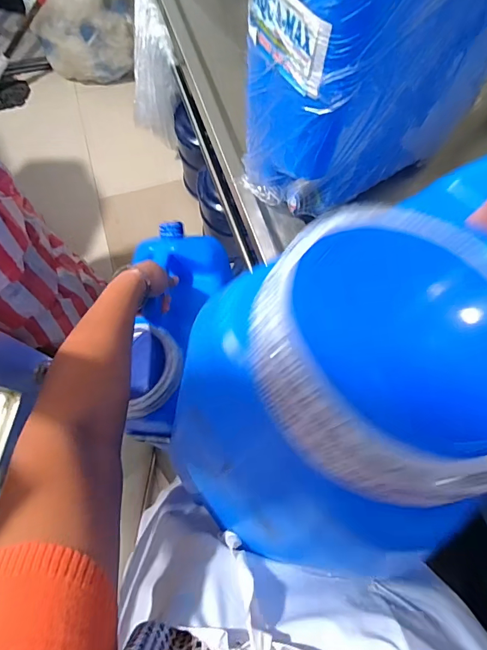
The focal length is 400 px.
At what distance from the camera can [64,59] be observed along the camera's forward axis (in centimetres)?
166.9

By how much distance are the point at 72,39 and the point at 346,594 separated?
204.6cm

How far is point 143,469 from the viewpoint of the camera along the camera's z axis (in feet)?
3.085

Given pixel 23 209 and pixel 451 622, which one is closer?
pixel 451 622

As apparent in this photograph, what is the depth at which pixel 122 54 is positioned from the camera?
65.00 inches

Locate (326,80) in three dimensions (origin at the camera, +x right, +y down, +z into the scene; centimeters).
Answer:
(7.9, -23.3, 36.5)

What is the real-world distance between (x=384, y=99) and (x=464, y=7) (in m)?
0.098

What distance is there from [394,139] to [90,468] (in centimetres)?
51.2

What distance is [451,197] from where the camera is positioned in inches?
11.91

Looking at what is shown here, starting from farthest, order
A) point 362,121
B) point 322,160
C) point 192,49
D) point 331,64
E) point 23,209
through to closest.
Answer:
1. point 23,209
2. point 192,49
3. point 322,160
4. point 362,121
5. point 331,64

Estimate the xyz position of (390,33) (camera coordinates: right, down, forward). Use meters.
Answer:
(0.128, -0.256, 0.334)

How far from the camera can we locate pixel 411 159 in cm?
60.5

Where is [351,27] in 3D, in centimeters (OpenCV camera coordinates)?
(9.0, -25.0, 31.9)

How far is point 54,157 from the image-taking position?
5.906 feet

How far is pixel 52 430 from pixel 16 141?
6.224 feet

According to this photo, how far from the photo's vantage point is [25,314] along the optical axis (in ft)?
3.055

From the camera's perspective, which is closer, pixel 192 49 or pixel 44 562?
pixel 44 562

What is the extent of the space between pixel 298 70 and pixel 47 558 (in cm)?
43.5

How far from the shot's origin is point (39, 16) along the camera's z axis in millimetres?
1515

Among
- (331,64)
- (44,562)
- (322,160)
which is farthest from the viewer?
(322,160)

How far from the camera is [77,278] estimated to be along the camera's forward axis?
107.4cm

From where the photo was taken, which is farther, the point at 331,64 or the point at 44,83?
the point at 44,83

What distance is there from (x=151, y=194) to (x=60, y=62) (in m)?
0.794
